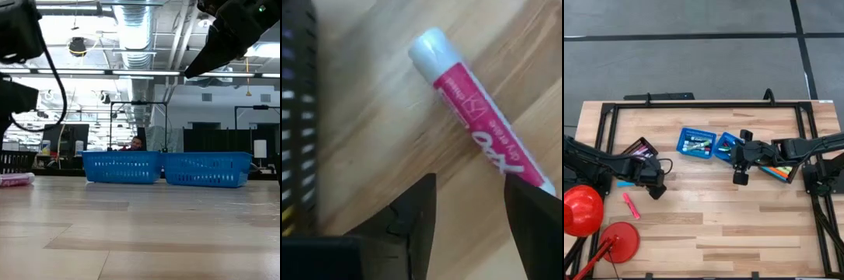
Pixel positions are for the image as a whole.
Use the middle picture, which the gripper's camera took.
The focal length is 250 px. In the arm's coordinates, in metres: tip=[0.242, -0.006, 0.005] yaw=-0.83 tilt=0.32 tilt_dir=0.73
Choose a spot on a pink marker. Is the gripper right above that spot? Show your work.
Pink marker: at (479, 117)
Where the gripper would land: (468, 178)
Error right in the image ≈ 0.003 m
Error up in the image ≈ 0.030 m
Image right, in the arm's axes = (cos(yaw), sin(yaw)) = (cos(-0.83), sin(-0.83)) = (0.675, -0.738)
Image up, in the arm's axes = (-sin(yaw), cos(yaw)) = (0.738, 0.675)
Move = error right × image right + error up × image up = 0.003 × (0.675, -0.738) + 0.030 × (0.738, 0.675) = (0.024, 0.018) m
New position = tip + move = (0.242, -0.006) + (0.024, 0.018) = (0.266, 0.012) m
Distance to move = √(0.024² + 0.018²) = 0.030 m
Lined up (within 0.02 m)? 0.030 ≥ 0.02, so no
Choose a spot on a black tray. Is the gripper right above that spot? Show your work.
Black tray: at (291, 117)
Where the gripper would land: (468, 178)
Error right in the image ≈ -0.072 m
Error up in the image ≈ 0.029 m
Image right, in the arm's axes = (cos(yaw), sin(yaw)) = (cos(-0.83), sin(-0.83)) = (0.675, -0.738)
Image up, in the arm's axes = (-sin(yaw), cos(yaw)) = (0.738, 0.675)
Move = error right × image right + error up × image up = -0.072 × (0.675, -0.738) + 0.029 × (0.738, 0.675) = (-0.027, 0.073) m
New position = tip + move = (0.242, -0.006) + (-0.027, 0.073) = (0.215, 0.067) m
Distance to move = √((-0.027)² + 0.073²) = 0.078 m
Lined up (within 0.02 m)? 0.078 ≥ 0.02, so no
